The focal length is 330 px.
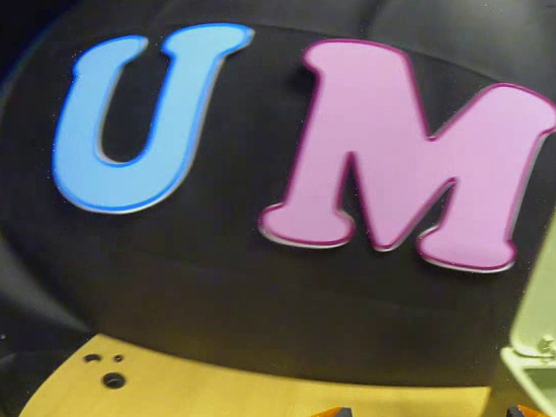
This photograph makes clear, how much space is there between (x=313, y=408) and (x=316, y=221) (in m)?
0.354

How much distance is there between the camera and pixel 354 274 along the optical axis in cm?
41.3

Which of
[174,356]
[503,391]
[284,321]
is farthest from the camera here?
[174,356]

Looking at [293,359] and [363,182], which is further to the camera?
[293,359]

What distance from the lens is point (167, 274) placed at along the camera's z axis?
473 millimetres

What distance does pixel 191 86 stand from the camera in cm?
40.1

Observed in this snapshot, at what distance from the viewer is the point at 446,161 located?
1.148ft

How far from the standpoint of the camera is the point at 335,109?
14.74 inches

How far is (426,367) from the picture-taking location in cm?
42.1

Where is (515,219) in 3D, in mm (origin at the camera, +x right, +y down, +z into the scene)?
(298, 5, 331)

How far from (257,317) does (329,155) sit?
10.94 inches

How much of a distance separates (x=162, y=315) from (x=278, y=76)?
426mm

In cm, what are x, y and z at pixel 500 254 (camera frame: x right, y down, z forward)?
(28.6, 6.2, 34.3)

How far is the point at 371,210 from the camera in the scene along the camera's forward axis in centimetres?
38.6

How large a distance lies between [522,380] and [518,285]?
24.7cm

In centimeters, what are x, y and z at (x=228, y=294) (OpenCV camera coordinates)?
(-7.8, 13.3, 46.1)

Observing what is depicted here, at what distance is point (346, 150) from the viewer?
1.247 ft

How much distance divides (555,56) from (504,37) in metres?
0.077

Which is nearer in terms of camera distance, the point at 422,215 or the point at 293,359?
the point at 422,215

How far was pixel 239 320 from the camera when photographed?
1.545ft

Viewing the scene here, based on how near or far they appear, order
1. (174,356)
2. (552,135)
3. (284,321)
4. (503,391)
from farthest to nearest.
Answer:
1. (174,356)
2. (284,321)
3. (552,135)
4. (503,391)

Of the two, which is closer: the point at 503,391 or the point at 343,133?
the point at 503,391

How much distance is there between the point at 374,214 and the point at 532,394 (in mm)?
290
